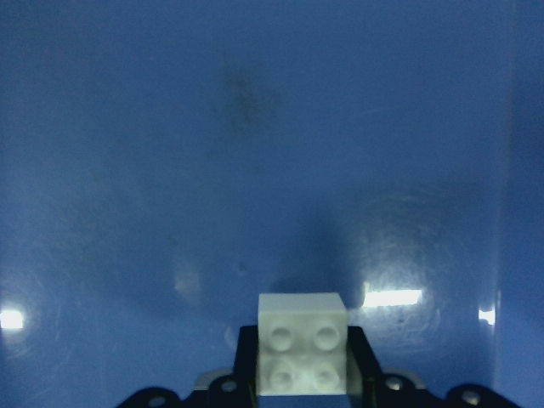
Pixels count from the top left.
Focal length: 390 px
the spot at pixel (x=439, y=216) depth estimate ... 16 centimetres
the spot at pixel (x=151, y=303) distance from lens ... 16 centimetres
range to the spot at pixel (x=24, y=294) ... 16 centimetres
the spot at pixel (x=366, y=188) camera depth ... 16 centimetres
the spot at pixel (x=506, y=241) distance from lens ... 17 centimetres
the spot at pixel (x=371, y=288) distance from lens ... 17 centimetres
